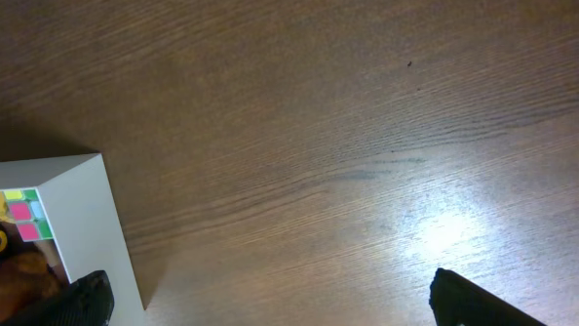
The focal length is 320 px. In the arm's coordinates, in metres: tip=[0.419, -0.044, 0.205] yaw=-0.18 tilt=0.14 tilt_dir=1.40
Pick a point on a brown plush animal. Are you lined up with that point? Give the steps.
Brown plush animal: at (19, 282)
Spot straight below the gripper: (266, 144)
Offset right in the picture ~ -0.234 m
Offset up in the picture ~ -0.124 m
Picture right, in the arm's axes = (cos(yaw), sin(yaw)) = (cos(-0.18), sin(-0.18)) = (0.984, -0.179)
Picture up, in the arm's axes = (-sin(yaw), cos(yaw)) = (0.179, 0.984)
Move = offset right * picture right + offset up * picture up = -0.234 * (0.984, -0.179) + (-0.124) * (0.179, 0.984) = (-0.252, -0.080) m
Goal = tip + move = (0.419, -0.044) + (-0.252, -0.080) = (0.167, -0.124) m
Length of the move = sqrt((-0.252)**2 + (-0.080)**2) = 0.264 m
Lined up (within 0.02 m)? 0.264 >= 0.02, so no
